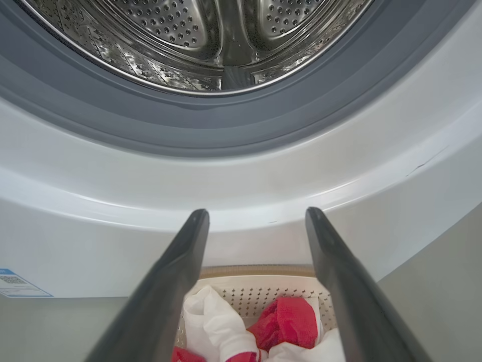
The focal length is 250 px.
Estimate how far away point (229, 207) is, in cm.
23.7
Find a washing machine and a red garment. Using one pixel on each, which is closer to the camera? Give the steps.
Washing machine: pixel (134, 112), depth ≈ 17.7 cm
Red garment: pixel (286, 323), depth ≈ 30.0 cm
Comparison: 17.7 < 30.0
Closer to the camera: washing machine
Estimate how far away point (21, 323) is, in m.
0.34
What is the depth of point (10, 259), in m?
0.25
